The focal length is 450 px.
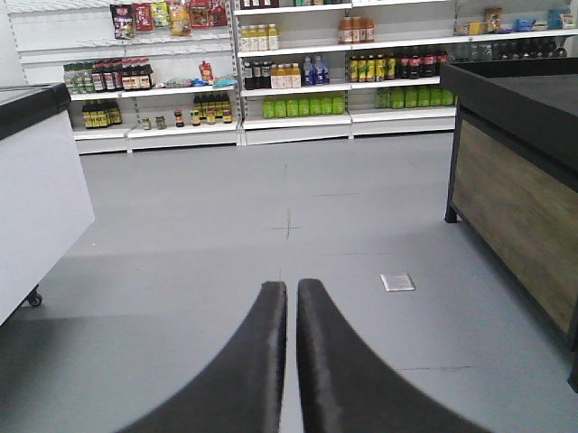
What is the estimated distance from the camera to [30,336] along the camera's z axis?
1608 millimetres

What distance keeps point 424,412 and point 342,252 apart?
1.972 meters

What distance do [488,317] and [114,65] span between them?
10.942 ft

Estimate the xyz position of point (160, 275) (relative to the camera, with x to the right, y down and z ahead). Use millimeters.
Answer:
(-545, 314, 1922)

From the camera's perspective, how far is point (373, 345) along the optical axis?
1.451m

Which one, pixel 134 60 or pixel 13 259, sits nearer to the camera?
pixel 13 259

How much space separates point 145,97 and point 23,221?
9.147 feet

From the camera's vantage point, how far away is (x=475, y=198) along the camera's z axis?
1.852 m

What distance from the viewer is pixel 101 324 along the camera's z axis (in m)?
1.642

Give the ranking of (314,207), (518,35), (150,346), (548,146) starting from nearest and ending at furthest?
1. (548,146)
2. (150,346)
3. (314,207)
4. (518,35)

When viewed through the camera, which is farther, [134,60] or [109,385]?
[134,60]

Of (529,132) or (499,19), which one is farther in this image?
(499,19)

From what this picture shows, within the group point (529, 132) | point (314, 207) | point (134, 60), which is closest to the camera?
point (529, 132)

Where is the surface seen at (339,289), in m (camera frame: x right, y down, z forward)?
(0.202, 0.340, 1.752)

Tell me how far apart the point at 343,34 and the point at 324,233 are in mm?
2027

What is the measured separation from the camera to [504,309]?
1.568 meters

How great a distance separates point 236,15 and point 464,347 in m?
3.085

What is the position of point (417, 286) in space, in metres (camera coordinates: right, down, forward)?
(0.503, 0.326, 1.736)

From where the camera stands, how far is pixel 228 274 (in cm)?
189.7

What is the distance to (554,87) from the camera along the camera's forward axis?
1651 mm

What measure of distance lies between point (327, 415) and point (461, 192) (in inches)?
82.21

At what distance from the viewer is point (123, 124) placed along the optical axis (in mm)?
3905

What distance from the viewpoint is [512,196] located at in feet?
4.997
